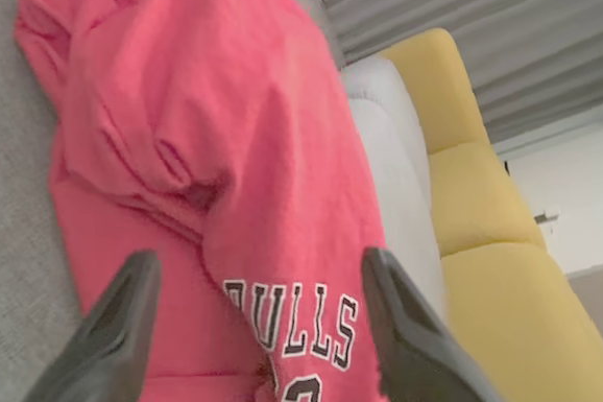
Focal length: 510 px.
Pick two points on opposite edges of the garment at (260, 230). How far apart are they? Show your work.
Real size ≈ 10.6 cm
Edges: (73, 274), (377, 203)
Apparent size = √((377 - 73)² + (274 - 203)²) = 312 px
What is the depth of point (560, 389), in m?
0.991
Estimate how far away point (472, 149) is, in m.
2.531
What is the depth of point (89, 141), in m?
0.142
